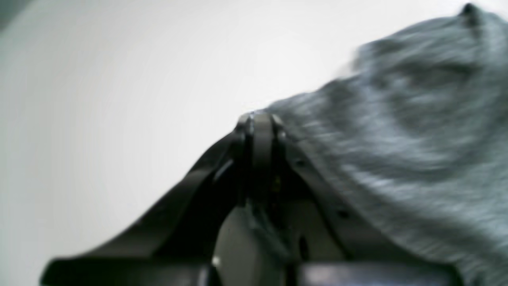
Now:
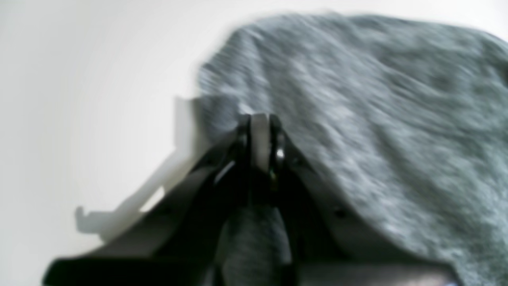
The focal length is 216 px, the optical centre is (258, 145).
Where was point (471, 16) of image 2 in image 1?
out of view
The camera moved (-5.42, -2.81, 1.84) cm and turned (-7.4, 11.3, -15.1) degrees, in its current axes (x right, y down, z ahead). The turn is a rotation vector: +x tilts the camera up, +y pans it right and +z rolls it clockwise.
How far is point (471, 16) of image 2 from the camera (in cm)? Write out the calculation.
Match in image 1: out of view, so can't triangulate
Depth ≈ 14.4 cm
